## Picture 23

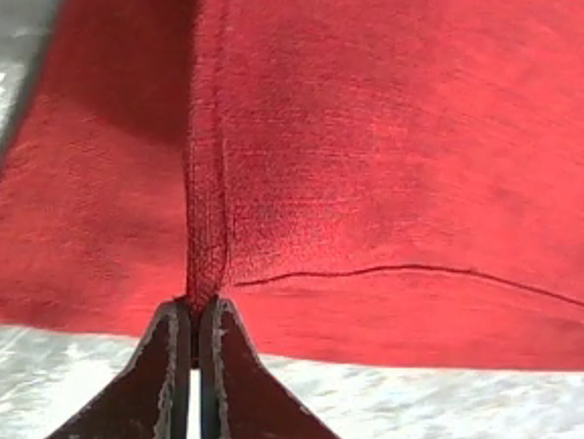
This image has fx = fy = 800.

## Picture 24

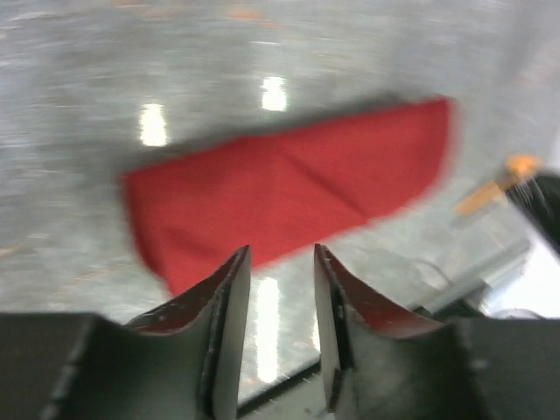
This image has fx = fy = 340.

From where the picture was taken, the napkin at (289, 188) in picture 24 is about 21.4 cm away.
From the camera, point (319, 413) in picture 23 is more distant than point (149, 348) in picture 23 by 19.9 cm.
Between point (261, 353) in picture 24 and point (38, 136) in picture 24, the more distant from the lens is point (261, 353) in picture 24.
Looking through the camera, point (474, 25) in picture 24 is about 33.4 cm away.
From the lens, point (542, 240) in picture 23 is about 25.9 cm away.
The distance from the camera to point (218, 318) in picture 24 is 8.4 cm.
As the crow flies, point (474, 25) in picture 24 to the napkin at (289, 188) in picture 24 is 27.7 cm.
